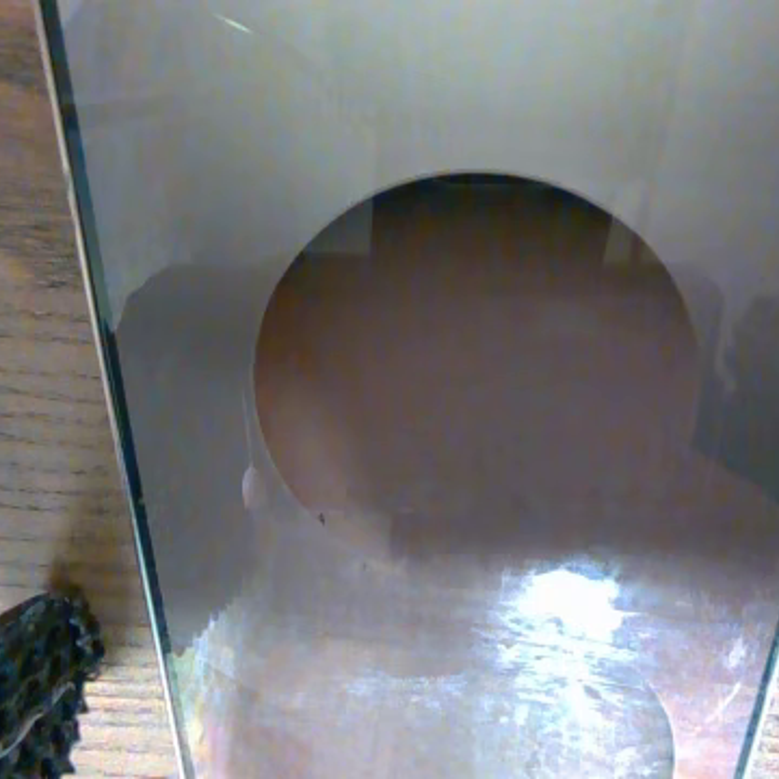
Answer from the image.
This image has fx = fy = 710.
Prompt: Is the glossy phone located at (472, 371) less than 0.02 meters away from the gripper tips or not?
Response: no

